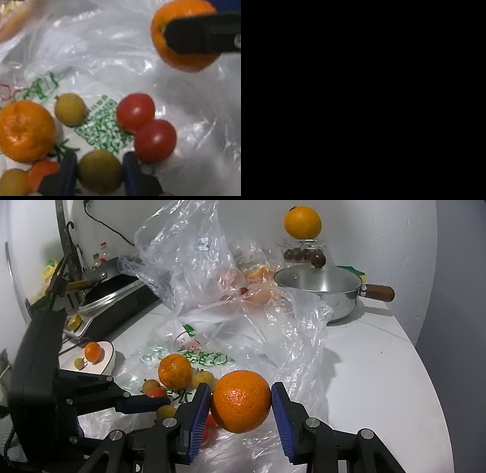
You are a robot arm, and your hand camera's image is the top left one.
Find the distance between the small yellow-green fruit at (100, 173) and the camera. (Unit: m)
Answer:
Around 0.106 metres.
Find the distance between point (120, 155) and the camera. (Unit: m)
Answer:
Around 0.145 metres.
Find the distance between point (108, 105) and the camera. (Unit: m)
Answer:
Around 0.177 metres.
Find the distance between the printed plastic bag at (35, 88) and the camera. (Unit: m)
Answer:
Around 0.196 metres.
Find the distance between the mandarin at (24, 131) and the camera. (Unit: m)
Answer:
Around 0.127 metres.
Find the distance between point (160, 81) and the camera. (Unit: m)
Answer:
Around 0.182 metres.
